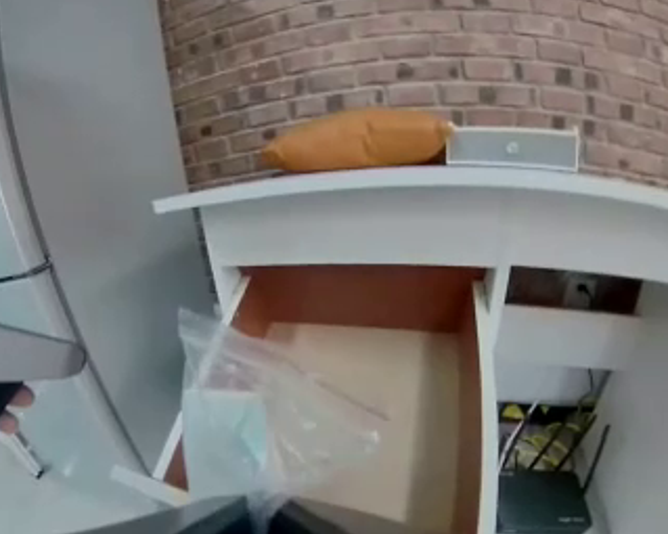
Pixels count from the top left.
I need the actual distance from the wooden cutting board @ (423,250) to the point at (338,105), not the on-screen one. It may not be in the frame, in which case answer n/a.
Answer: n/a
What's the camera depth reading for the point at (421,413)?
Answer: 351 mm
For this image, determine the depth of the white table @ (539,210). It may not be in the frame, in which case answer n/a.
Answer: 268 mm
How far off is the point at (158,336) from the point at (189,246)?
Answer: 286 mm
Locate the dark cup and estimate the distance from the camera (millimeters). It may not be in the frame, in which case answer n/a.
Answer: n/a
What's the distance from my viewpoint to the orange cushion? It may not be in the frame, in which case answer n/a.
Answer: 644 mm
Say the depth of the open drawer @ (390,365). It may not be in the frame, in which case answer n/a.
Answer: 403 mm
